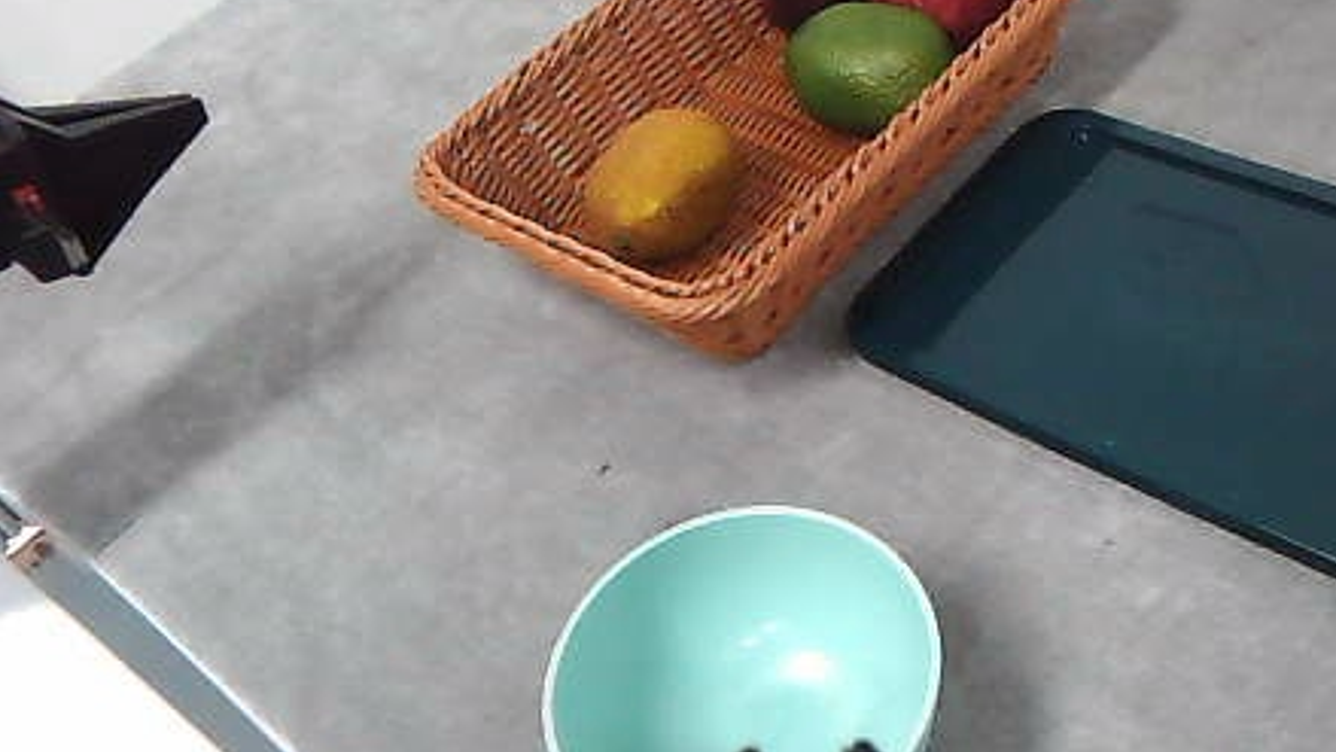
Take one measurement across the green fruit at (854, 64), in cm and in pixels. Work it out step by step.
True size ~ 6.0 cm
Opposite edges: (808, 111), (909, 10)
Size in the image = sqrt((909 - 808)**2 + (111 - 10)**2) = 143 px
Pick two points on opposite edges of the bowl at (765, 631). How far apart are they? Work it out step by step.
True size ~ 11.5 cm
Opposite edges: (555, 646), (931, 719)
Size in the image = sqrt((931 - 555)**2 + (719 - 646)**2) = 383 px
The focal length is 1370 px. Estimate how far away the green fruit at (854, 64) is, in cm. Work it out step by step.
Depth = focal length * true size / size in the image = 1370 * 6.0 / 143 = 57.5 cm
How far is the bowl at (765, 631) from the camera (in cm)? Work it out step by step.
Depth = focal length * true size / size in the image = 1370 * 11.5 / 383 = 41.1 cm
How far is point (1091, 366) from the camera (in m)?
0.514
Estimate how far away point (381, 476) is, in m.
0.559
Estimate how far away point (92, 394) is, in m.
0.630
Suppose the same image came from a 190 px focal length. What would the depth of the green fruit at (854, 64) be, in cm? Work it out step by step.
Depth = focal length * true size / size in the image = 190 * 6.0 / 143 = 8.0 cm
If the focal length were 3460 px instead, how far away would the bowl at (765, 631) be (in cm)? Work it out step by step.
Depth = focal length * true size / size in the image = 3460 * 11.5 / 383 = 103.9 cm
